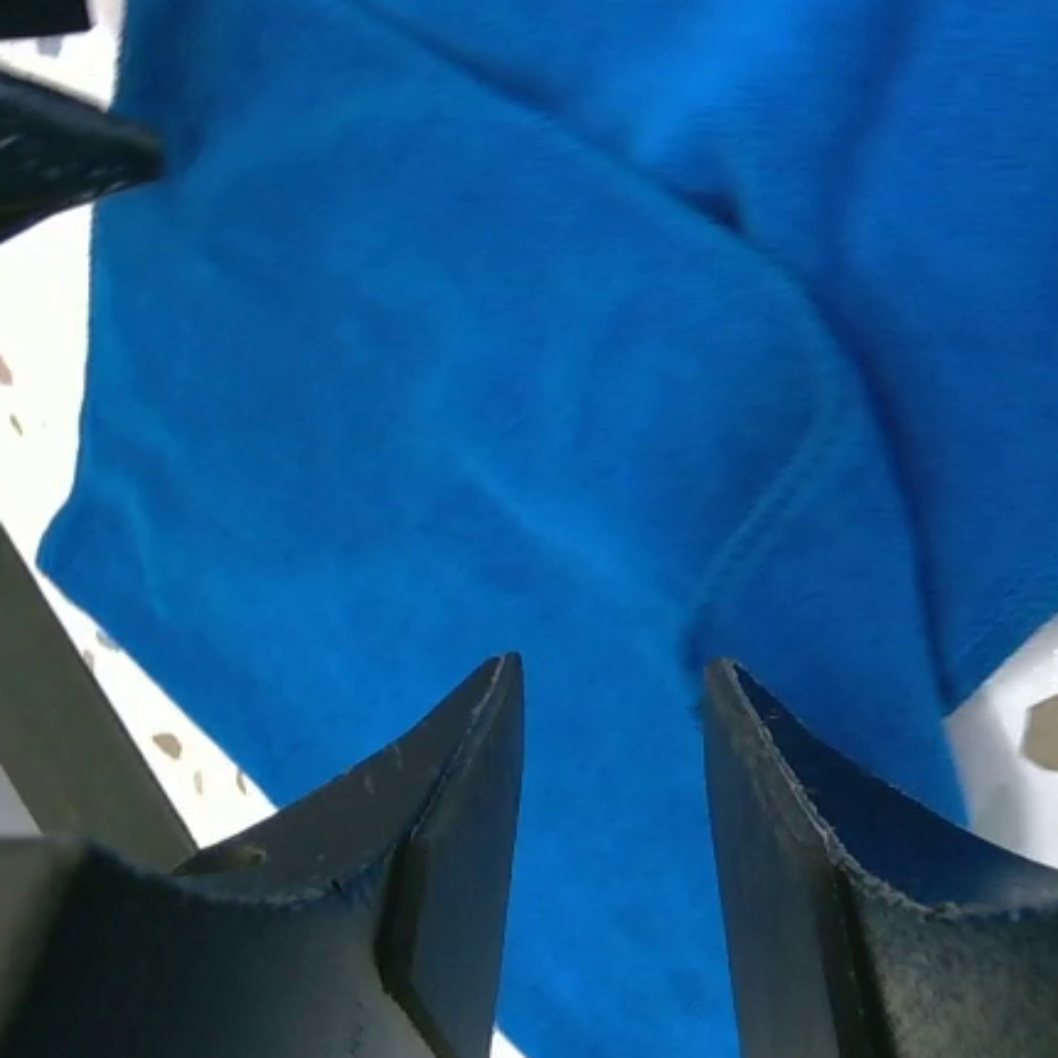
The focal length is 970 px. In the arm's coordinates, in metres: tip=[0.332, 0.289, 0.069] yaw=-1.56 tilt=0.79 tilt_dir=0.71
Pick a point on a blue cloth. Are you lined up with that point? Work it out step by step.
Blue cloth: pixel (626, 321)
Spot straight below the gripper: (748, 595)
Gap right in the image ≈ -0.029 m
Gap up in the image ≈ 0.051 m
Image right, in the arm's axes = (cos(yaw), sin(yaw)) = (cos(-1.56), sin(-1.56)) = (0.011, -1.000)
Image up, in the arm's axes = (-sin(yaw), cos(yaw)) = (1.000, 0.011)
Move = gap right · image right + gap up · image up = -0.029 · (0.011, -1.000) + 0.051 · (1.000, 0.011) = (0.051, 0.030) m
Target = tip + move = (0.332, 0.289) + (0.051, 0.030) = (0.383, 0.319) m
Length of the move = √(0.051² + 0.030²) = 0.059 m
Lined up (within 0.02 m)? 0.059 ≥ 0.02, so no
